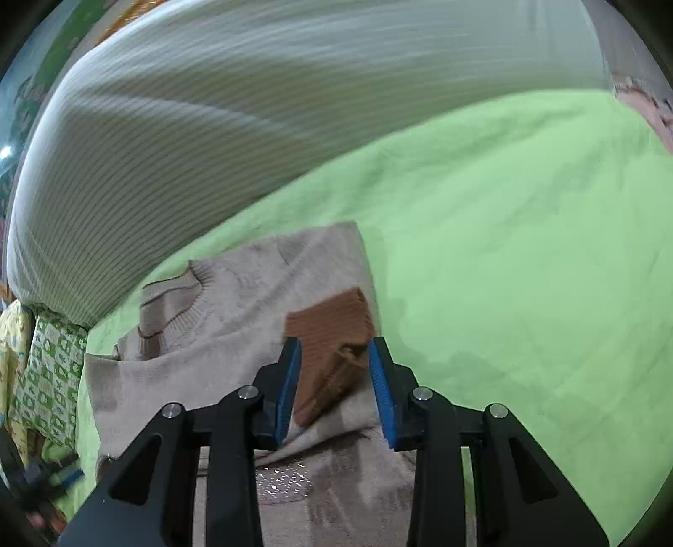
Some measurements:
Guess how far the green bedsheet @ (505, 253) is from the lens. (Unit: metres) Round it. 0.16 m
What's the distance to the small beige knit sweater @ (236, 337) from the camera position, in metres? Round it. 0.22 m
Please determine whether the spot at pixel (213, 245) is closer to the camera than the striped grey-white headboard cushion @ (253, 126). Nope
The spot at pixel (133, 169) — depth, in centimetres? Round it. 21 cm
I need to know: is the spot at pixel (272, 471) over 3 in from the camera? Yep
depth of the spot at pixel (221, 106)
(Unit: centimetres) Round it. 20 cm
